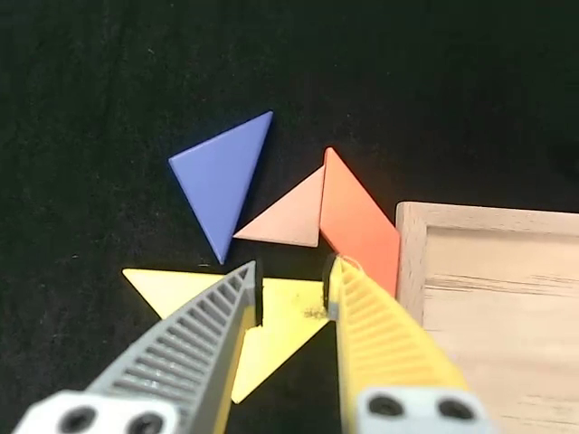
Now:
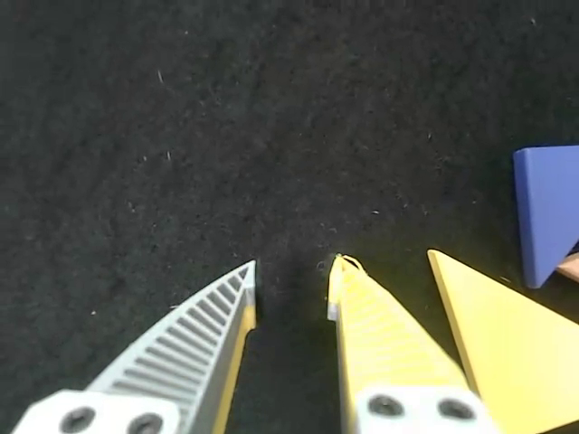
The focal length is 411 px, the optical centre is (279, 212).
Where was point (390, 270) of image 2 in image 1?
[102, 297]
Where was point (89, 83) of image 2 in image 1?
out of view
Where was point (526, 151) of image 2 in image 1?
[172, 159]
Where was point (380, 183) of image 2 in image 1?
[67, 230]
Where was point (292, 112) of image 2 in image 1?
out of view
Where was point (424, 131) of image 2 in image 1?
[89, 174]
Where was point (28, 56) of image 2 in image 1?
out of view
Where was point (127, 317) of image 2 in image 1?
out of view
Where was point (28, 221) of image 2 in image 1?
out of view
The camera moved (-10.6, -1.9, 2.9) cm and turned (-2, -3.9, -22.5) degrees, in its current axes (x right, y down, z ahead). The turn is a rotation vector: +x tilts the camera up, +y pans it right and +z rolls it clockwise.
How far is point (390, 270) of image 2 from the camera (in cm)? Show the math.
Same point in image 1: (102, 297)
Lens distortion: small
Corrected for the turn = (102, 297) rotated by (2, 3.9, 22.5) degrees = (119, 214)
Parallax in x = 119 - 390 = -271 px
Pixels from centre = 119 - 279 = -160 px
Depth = (focal length * move right - pixels from centre * move ahead) / parallax = (411 * (-10.6) - (-160) * 2.9) / (-271) = (-4356.6 - (-464)) / (-271) = -3892.6 / (-271) = 14.4 cm
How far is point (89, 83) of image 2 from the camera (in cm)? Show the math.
Same point in image 1: out of view, so can't triangulate
Depth: about 14.3 cm
